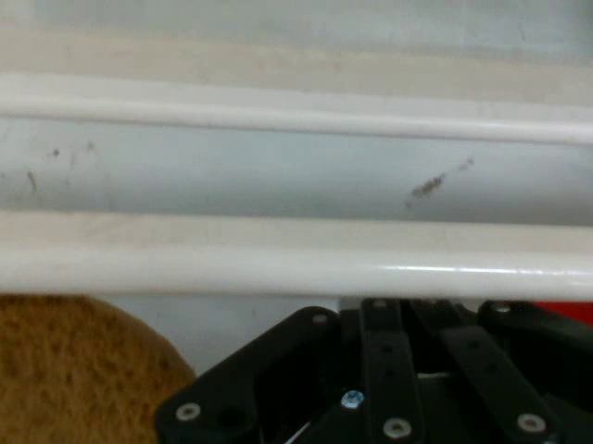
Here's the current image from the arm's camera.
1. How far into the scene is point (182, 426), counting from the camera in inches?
4 in
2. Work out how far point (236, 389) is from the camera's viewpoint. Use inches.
4 in
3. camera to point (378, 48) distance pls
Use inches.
10 in
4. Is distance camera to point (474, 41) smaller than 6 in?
No
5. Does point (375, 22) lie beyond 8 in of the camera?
Yes
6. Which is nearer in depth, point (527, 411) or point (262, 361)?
Point (527, 411)
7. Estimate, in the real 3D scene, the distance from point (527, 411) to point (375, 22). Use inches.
8 in
